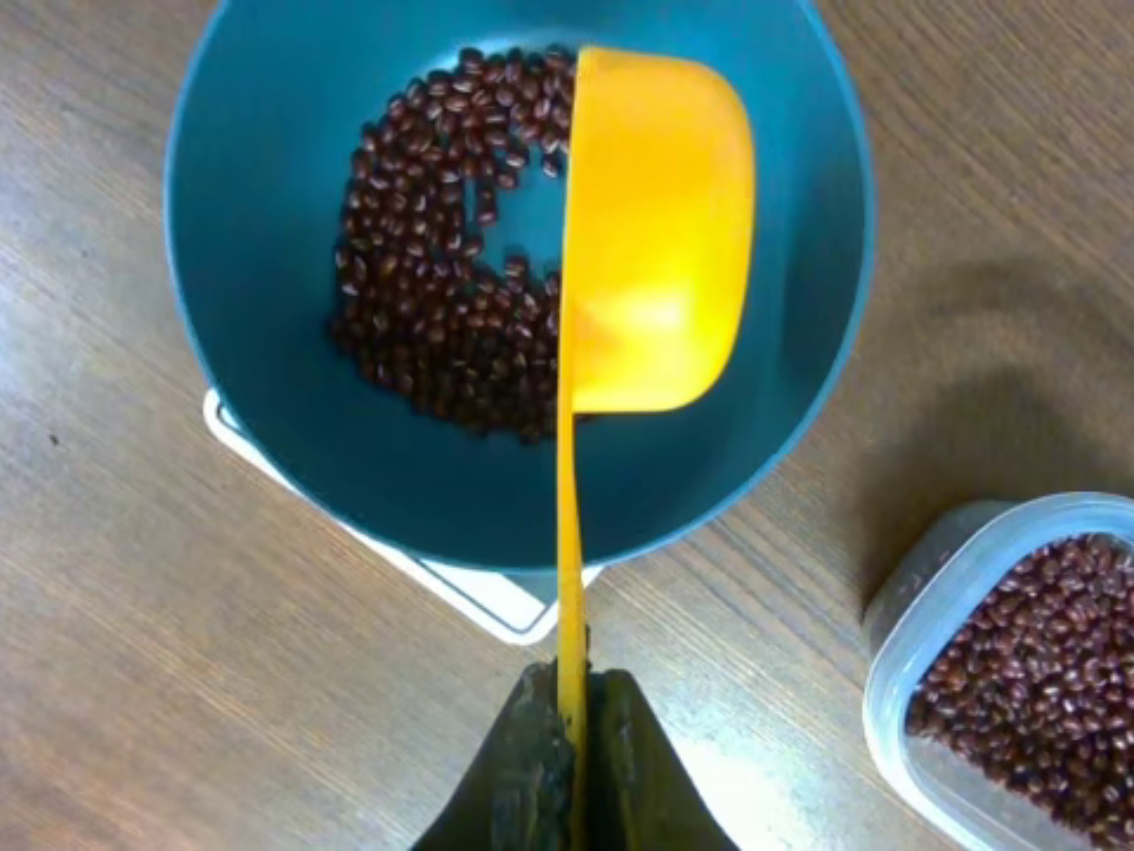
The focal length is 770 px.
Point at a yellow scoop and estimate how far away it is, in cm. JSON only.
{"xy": [655, 237], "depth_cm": 12.1}
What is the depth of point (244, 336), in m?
0.205
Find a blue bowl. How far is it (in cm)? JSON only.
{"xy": [230, 225], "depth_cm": 20.2}
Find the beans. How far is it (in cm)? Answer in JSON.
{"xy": [431, 261], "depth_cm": 24.2}
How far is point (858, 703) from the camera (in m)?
0.312
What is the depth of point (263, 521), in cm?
30.4
